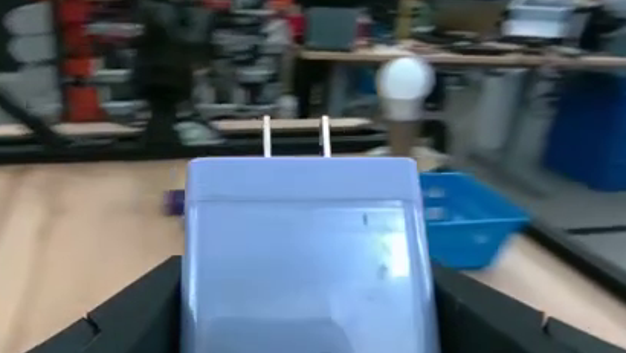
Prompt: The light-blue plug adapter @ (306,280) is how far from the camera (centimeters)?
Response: 8.5 cm

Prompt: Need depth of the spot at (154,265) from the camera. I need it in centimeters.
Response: 42.6 cm

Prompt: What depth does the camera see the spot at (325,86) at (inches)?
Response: 95.5 in

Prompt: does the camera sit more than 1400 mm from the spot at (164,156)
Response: no

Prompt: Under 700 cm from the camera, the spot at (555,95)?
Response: yes

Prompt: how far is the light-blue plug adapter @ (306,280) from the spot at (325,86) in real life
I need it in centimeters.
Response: 238.4 cm

